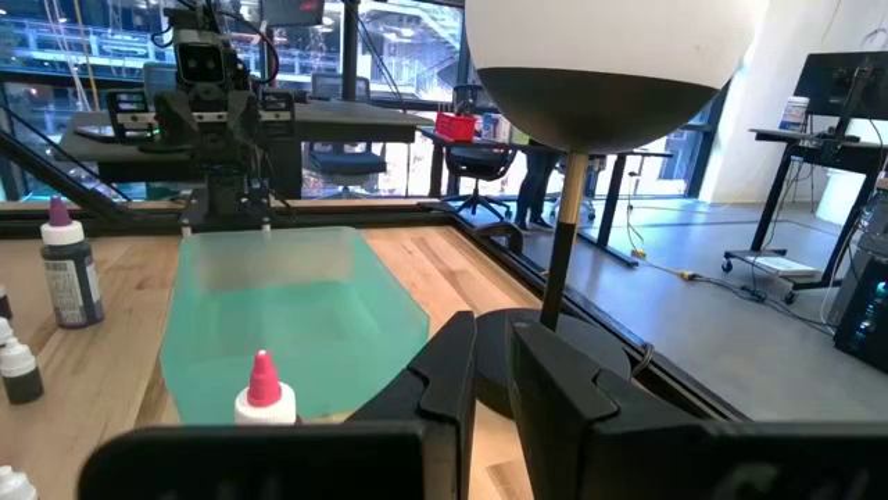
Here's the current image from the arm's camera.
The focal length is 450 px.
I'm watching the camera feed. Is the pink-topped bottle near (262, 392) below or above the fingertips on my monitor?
Below.
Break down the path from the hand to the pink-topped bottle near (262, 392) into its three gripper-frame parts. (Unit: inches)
3.9 inches to the left / 3.1 inches down / 3.0 inches forward.
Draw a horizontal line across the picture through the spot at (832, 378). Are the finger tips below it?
No.
